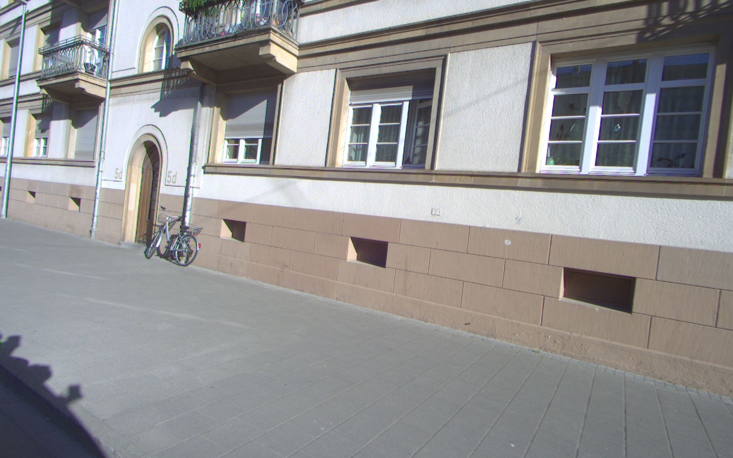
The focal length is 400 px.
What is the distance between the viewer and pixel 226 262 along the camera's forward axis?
9018 mm

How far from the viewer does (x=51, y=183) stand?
1439cm

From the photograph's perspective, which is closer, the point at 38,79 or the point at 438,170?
the point at 438,170

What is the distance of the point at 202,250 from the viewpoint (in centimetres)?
952

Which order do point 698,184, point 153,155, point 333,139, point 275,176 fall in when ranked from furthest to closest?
point 153,155
point 275,176
point 333,139
point 698,184

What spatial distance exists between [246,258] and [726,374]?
799cm

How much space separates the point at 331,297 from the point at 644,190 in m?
5.06

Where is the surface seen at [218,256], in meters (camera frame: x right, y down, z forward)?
(-3.36, 0.61, 9.22)

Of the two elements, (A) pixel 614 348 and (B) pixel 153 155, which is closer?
(A) pixel 614 348

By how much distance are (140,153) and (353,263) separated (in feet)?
26.3

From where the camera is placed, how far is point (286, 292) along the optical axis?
7.54 metres

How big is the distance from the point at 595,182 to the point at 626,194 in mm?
387

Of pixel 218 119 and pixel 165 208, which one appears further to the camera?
pixel 165 208

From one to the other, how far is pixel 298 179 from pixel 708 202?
6396 mm

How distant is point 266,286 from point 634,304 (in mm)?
6192

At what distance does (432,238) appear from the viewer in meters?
6.37

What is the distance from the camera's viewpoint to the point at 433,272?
634 cm

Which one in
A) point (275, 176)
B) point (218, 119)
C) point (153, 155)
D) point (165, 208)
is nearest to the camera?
point (275, 176)

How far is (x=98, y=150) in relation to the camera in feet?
41.6

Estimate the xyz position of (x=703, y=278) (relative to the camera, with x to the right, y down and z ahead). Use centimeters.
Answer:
(387, 55, 451)

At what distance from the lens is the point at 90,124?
44.2 feet

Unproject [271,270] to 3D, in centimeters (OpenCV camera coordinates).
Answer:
(-194, 82, 827)

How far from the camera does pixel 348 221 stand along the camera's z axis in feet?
24.0
